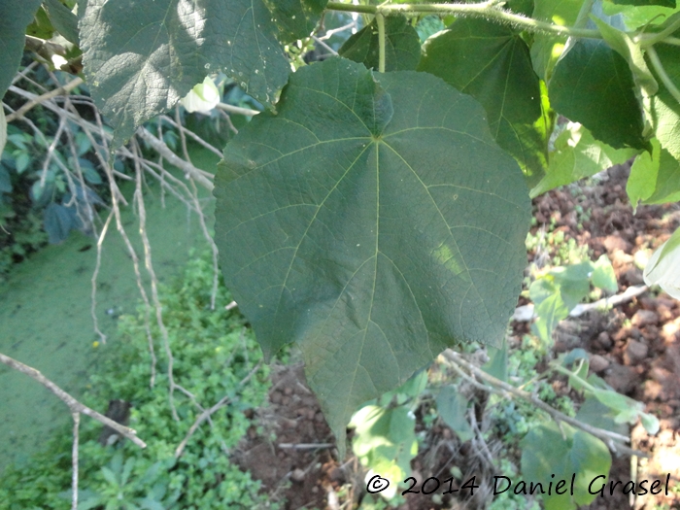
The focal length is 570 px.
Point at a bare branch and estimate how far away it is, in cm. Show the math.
Pixel: (541, 405)
Endpoints: (442, 353), (648, 456)
Span in pixels = √((648 - 442)² + (456 - 353)²) = 230 px
Physical span ≈ 29.9 cm
Depth = focal length · physical span / span in pixels = 570 · 29.9 / 230 = 74.1 cm
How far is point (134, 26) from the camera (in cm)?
31.0
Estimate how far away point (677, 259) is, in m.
0.37
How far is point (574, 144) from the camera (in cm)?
39.8
